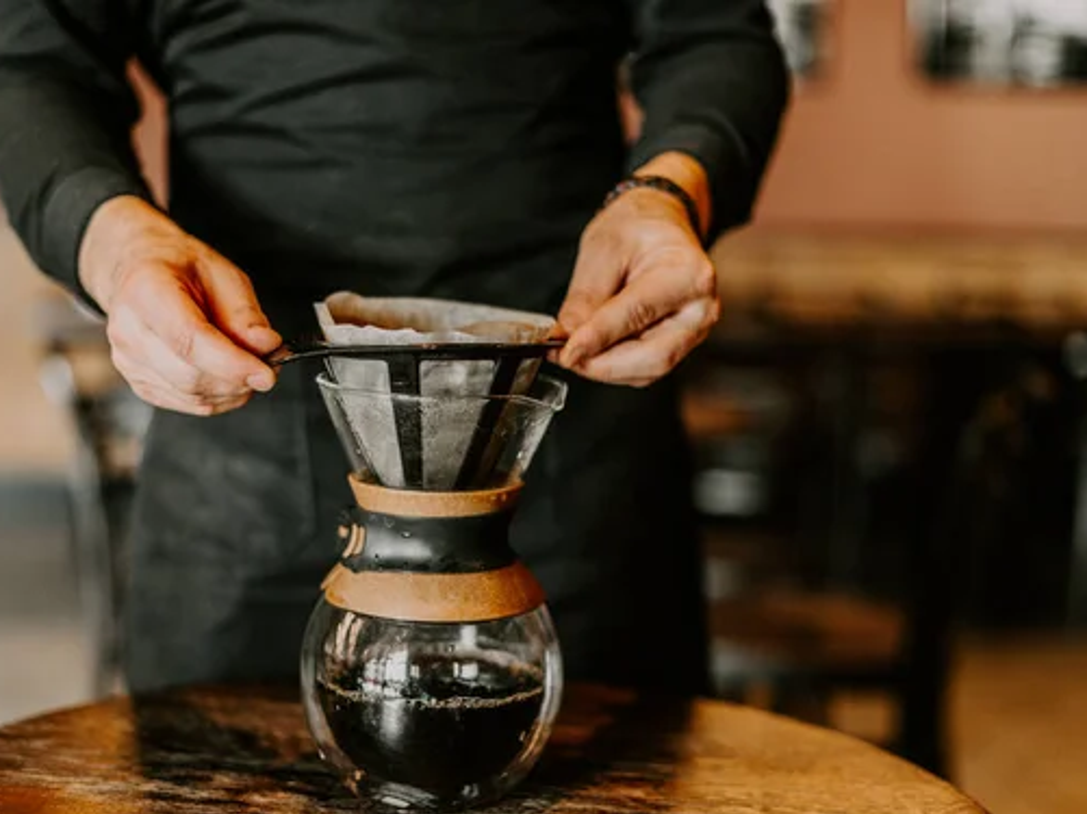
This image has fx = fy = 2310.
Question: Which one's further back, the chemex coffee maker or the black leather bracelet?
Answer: The black leather bracelet is the more distant one.

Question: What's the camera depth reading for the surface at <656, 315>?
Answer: I'd say 114.4 centimetres.

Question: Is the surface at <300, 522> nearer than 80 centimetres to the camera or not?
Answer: no

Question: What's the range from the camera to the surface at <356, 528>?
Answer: Close to 108.0 centimetres.

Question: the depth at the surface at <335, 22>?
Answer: It's 134.7 centimetres away.

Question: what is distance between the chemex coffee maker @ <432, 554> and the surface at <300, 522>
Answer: Estimated: 28.0 centimetres.

